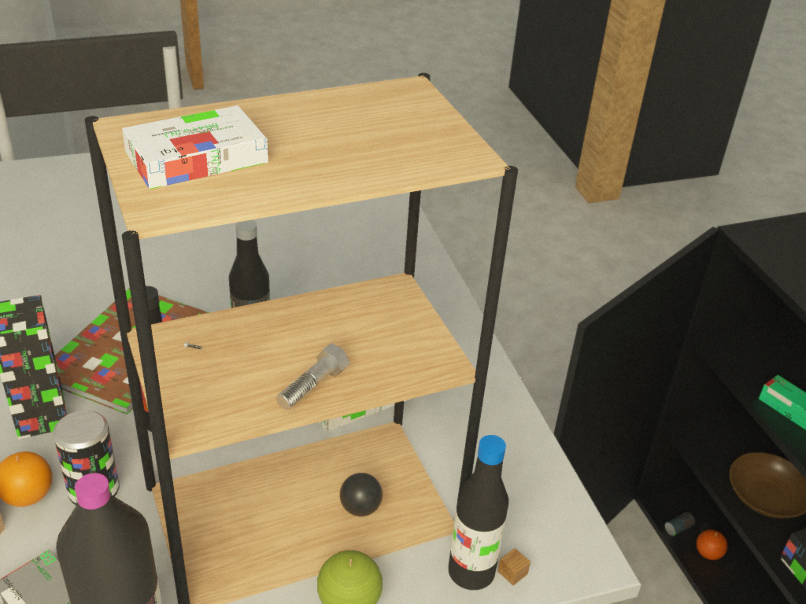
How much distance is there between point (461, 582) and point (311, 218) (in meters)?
0.84

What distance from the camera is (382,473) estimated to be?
1.33m

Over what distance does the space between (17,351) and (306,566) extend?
468 mm

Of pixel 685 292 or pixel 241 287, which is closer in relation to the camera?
pixel 241 287

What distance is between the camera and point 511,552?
3.967ft

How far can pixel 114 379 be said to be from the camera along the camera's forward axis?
142.8 centimetres

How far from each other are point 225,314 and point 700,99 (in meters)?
2.49

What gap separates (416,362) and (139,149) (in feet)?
1.33

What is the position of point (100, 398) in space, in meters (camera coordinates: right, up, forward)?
(-0.439, -0.140, 1.398)

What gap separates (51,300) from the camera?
158.3 centimetres

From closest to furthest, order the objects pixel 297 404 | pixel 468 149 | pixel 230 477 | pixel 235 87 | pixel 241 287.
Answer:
pixel 468 149
pixel 297 404
pixel 230 477
pixel 241 287
pixel 235 87

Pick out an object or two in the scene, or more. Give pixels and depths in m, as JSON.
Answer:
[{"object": "bottle", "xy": [106, 549], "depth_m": 0.909}, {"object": "block", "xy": [514, 566], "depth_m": 1.193}]

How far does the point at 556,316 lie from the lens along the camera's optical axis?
278.3cm

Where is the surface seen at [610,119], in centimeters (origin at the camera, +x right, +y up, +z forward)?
(66.1, 58.1, 307.3)

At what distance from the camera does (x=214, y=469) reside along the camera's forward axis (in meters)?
1.31

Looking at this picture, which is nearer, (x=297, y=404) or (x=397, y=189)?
(x=397, y=189)

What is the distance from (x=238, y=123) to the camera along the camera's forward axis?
0.90 m

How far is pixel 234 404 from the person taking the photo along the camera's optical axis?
1034mm
